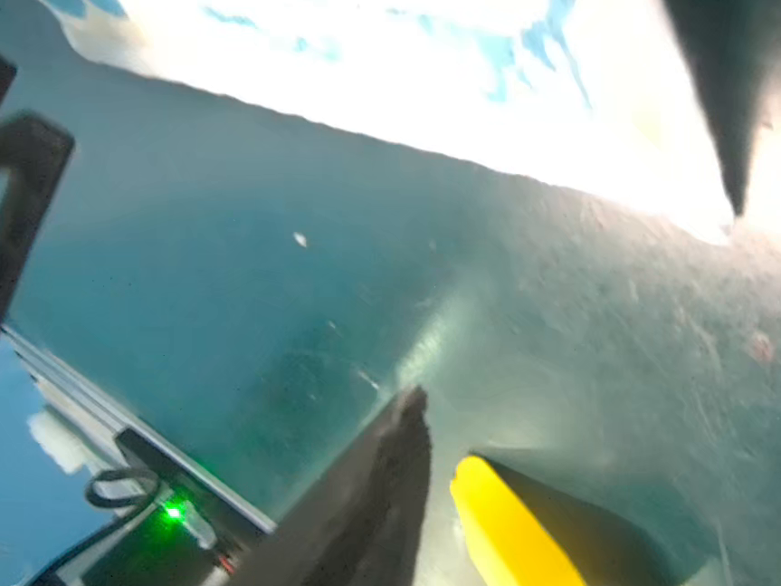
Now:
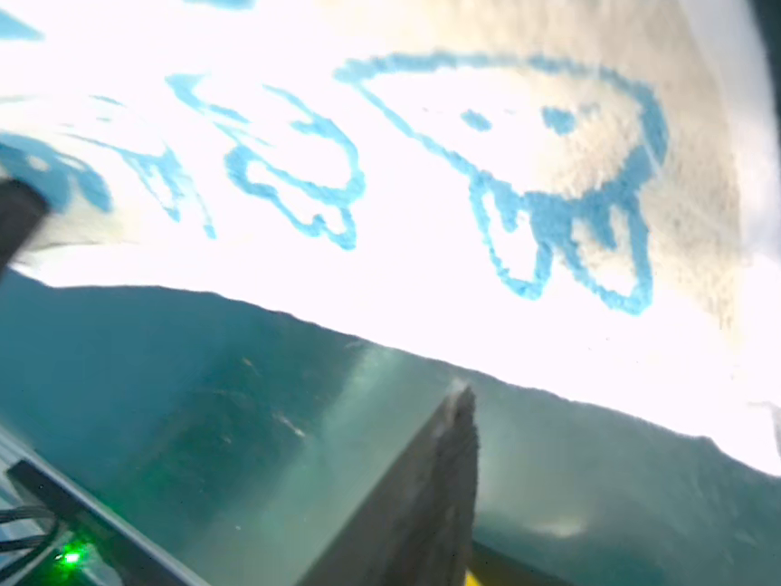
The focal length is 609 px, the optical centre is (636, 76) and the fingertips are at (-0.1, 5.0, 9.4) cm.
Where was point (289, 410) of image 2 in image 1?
[366, 366]
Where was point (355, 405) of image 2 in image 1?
[424, 358]
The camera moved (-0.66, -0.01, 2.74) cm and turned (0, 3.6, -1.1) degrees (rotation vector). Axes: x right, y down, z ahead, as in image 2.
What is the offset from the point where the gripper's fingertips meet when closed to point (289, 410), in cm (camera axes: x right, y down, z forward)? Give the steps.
Match in image 1: (366, 366)
Lens distortion: small
Corrected for the turn = (366, 366) rotated by (0, -3.6, 1.1) degrees = (313, 369)
Shift in y = 369 − 410 = -41 px
Pixels from centre = 369 − 76 = 293 px
Depth = (focal length × move down − pixels from centre × move ahead) / shift = (609 × (-0.01) − 293 × 2.74) / (-41) = (-6.09 − 802.82) / (-41) = -808.91 / (-41) = 19.7 cm
Right of the camera ≈ -11.3 cm
Down from the camera ≈ 10.2 cm
From the fingertips = (right, down, depth) − fingertips = (-11.3, 10.2, 19.7) − (-0.1, 5.0, 9.4) = (-11.2, 5.2, 10.3) cm
Would the fingertips close on that exact spot? no
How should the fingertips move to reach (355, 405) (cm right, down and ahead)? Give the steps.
Match in image 1: (424, 358)
Lens distortion: small
Corrected for the turn = (424, 358) rotated by (0, -3.6, 1.1) degrees = (375, 360)
Shift in y = 360 − 405 = -45 px
Pixels from centre = 360 − 76 = 284 px
Depth = (focal length × move down − pixels from centre × move ahead) / shift = (609 × (-0.01) − 284 × 2.74) / (-45) = (-6.09 − 778.16) / (-45) = -784.25 / (-45) = 17.4 cm
Right of the camera ≈ -8.1 cm
Down from the camera ≈ 8.8 cm
From the fingertips = (right, down, depth) − fingertips = (-8.1, 8.8, 17.4) − (-0.1, 5.0, 9.4) = (-8.0, 3.8, 8.0) cm
Would the fingertips close on that exact spot? no
